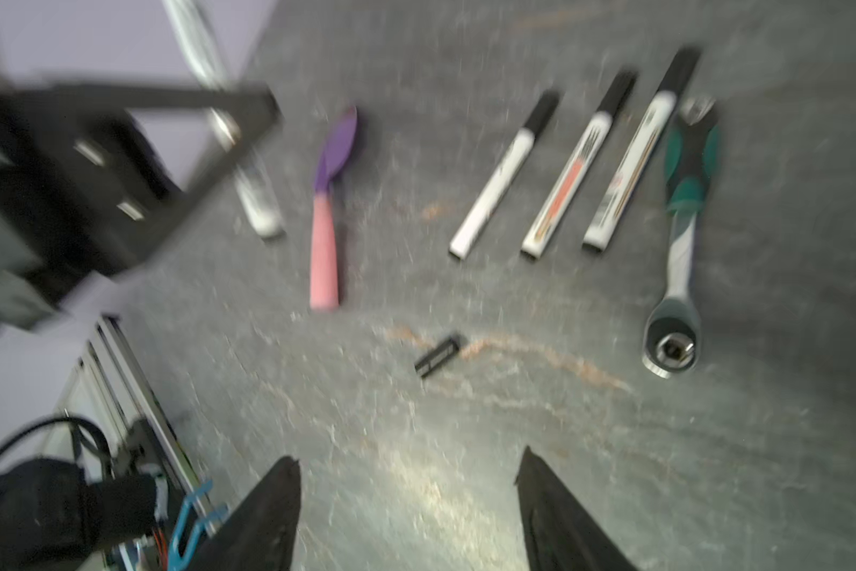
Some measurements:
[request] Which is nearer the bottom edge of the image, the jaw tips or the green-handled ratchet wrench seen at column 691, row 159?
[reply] The jaw tips are closer to the bottom edge than the green-handled ratchet wrench seen at column 691, row 159.
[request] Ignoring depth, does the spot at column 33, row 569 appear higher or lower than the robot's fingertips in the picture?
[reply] In the picture, the spot at column 33, row 569 appears lower than the robot's fingertips.
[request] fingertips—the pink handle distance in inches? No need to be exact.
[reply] 10 in.
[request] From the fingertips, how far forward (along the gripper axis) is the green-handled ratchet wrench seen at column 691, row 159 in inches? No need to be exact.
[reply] Roughly 6 in.
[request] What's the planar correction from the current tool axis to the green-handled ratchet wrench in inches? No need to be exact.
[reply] Adjust 6 in to the right and 2 in up.
